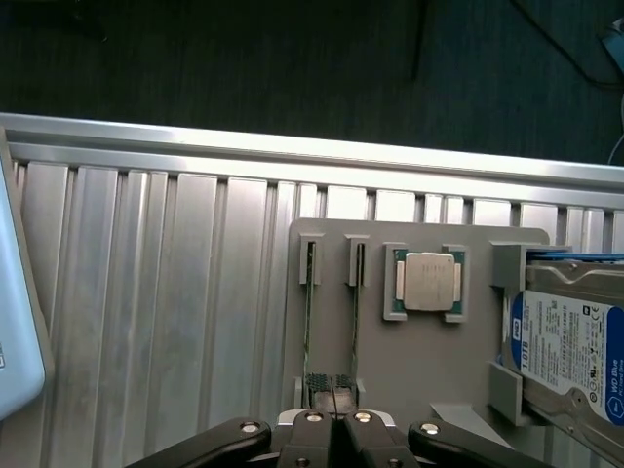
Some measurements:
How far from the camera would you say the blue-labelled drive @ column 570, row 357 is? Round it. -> Maybe 0.22m.
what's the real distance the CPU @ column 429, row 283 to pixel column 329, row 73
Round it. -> Somewhere around 1.03m.
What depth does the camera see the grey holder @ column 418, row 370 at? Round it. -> The grey holder @ column 418, row 370 sits about 0.30m away.
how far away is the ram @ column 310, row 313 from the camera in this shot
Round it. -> It's roughly 0.29m from the lens.
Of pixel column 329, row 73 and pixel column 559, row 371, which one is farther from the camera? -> I'd go with pixel column 329, row 73.
